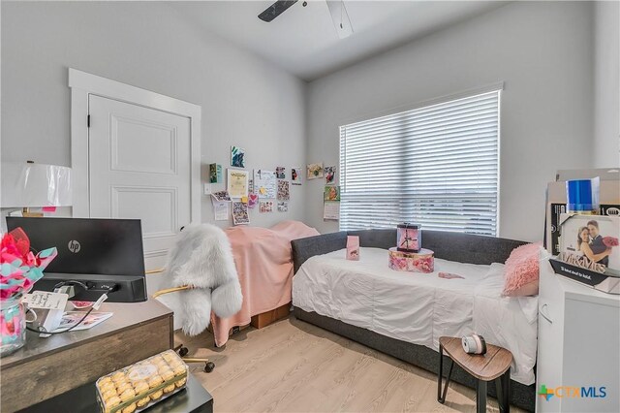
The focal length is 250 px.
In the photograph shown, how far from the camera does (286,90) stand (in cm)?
325

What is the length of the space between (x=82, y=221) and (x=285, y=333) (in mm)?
1723

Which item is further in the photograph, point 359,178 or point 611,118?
point 359,178

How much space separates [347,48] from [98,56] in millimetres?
2283

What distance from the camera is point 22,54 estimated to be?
1.53 metres

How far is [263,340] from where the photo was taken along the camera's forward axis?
204cm

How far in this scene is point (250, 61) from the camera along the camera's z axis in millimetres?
2805

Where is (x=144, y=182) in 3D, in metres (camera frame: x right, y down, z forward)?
(-1.38, -0.20, 2.05)

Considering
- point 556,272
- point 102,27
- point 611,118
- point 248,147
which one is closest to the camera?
point 556,272

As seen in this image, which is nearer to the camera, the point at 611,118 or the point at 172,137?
the point at 611,118

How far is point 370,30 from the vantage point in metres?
2.44

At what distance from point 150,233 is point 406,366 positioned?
224 cm

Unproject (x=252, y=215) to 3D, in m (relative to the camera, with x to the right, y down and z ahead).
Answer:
(-0.67, 0.11, 2.85)

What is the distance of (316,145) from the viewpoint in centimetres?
345

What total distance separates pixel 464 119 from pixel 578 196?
1690 millimetres

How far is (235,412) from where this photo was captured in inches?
52.7

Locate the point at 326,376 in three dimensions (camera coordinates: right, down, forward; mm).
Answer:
(112, 1123, 1628)

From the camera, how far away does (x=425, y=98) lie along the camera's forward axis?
252 centimetres

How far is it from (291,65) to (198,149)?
5.45 ft

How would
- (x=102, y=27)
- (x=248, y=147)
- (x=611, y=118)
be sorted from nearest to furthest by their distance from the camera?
(x=611, y=118)
(x=102, y=27)
(x=248, y=147)

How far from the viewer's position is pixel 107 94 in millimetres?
1843

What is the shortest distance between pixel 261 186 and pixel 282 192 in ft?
1.12
